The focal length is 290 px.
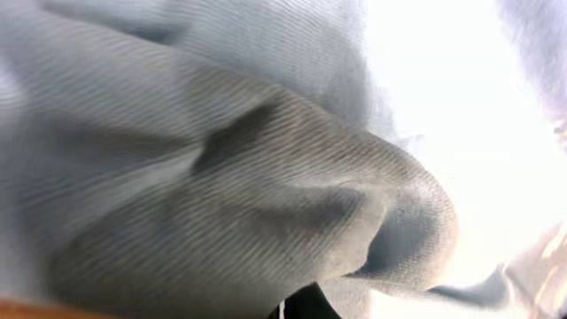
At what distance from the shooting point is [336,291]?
118mm

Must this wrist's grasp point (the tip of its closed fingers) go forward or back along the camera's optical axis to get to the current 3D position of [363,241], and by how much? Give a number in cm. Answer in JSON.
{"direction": "forward", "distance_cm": 1.9}

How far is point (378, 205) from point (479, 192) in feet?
0.219

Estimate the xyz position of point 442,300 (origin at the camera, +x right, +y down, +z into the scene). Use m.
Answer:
(0.085, 0.076, 0.153)

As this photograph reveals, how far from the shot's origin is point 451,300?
0.156 metres

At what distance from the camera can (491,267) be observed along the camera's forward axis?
6.46 inches

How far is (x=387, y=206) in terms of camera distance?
0.116 m

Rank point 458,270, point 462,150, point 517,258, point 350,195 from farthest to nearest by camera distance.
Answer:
1. point 517,258
2. point 458,270
3. point 462,150
4. point 350,195

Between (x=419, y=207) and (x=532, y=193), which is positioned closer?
(x=419, y=207)

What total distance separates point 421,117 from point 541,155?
9.9 centimetres

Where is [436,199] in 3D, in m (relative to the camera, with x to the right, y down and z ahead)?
(0.066, 0.017, 0.125)

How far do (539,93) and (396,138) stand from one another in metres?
0.085

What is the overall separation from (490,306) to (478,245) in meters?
0.050

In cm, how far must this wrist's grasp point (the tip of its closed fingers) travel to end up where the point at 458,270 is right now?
11.1

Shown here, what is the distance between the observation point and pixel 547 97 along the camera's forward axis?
0.449ft

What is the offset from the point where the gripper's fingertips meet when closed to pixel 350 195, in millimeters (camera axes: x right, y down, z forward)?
(25, -21, 8)

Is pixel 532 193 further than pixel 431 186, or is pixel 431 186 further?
pixel 532 193

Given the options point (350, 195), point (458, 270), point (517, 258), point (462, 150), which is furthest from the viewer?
point (517, 258)

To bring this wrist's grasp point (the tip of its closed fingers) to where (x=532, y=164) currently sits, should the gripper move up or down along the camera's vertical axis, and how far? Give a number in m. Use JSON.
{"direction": "up", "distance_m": 0.031}

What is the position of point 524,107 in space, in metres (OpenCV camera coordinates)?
(0.112, -0.024, 0.132)

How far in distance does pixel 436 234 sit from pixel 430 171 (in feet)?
0.102

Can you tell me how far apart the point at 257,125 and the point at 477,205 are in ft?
0.418

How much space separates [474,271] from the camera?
0.158m

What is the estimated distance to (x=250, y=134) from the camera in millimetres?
77

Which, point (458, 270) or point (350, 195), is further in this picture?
point (458, 270)

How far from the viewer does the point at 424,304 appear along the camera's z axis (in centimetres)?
14.6

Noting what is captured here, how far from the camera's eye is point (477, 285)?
0.164m
